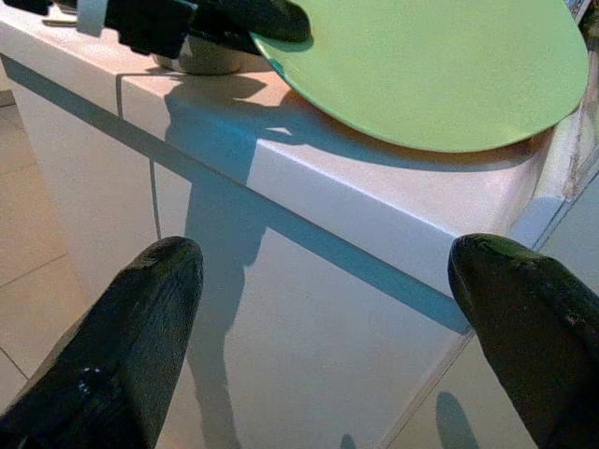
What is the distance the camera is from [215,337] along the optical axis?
0.410m

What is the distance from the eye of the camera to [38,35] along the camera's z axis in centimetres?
32.2

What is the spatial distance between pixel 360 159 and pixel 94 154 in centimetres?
30.4

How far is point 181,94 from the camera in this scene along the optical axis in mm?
261

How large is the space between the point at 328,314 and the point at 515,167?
0.499 ft

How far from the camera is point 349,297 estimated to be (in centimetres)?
24.5

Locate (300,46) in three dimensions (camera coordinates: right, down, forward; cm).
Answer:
(0.2, -9.5, 20.6)

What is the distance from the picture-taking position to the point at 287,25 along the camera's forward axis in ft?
0.644

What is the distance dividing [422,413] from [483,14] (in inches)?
10.28

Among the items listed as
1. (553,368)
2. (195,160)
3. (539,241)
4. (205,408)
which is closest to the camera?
(553,368)

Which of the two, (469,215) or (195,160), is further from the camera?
(195,160)

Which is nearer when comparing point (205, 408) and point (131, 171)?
point (131, 171)

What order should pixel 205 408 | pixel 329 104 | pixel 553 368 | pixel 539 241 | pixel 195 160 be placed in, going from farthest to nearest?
pixel 205 408
pixel 195 160
pixel 329 104
pixel 539 241
pixel 553 368

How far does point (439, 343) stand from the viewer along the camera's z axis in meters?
0.214

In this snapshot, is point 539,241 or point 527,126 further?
point 527,126

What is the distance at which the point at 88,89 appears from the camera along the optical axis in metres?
0.309

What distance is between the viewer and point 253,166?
0.754 feet

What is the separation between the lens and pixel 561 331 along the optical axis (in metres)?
0.063

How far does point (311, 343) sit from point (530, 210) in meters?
0.197

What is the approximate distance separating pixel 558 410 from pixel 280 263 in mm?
218

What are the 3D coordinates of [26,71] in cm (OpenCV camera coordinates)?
(-28.1, -15.5, 39.1)

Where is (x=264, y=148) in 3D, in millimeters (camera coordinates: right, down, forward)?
(-19, -42, 219)

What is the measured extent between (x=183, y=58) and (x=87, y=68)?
0.258 ft
